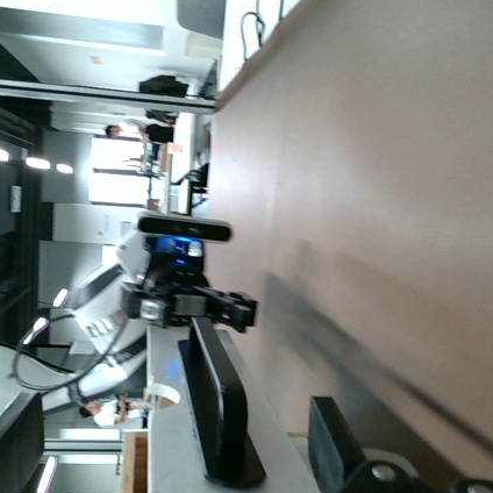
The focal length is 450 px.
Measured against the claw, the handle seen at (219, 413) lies right.
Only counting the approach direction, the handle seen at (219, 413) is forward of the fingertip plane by 2 in.
